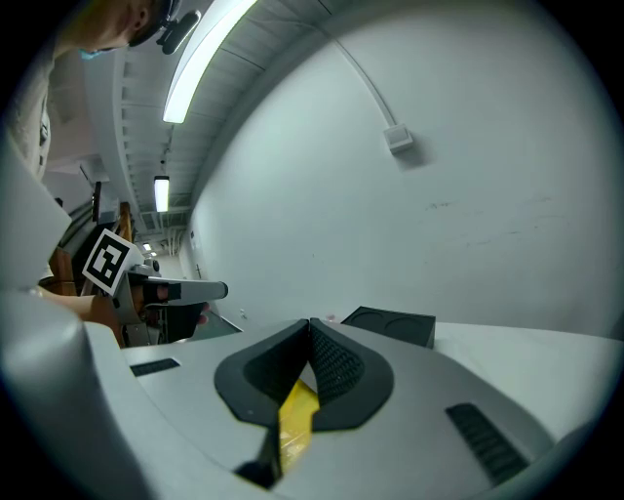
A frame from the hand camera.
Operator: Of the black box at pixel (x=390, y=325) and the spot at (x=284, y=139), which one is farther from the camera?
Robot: The spot at (x=284, y=139)
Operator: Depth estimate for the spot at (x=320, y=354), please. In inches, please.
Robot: 3.3 inches
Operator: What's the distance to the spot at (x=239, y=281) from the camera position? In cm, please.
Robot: 143.9 centimetres
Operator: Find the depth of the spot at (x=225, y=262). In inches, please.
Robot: 62.9 inches
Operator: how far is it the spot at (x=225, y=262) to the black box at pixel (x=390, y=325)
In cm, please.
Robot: 178.6 centimetres
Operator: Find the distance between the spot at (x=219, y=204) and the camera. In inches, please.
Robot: 57.9 inches
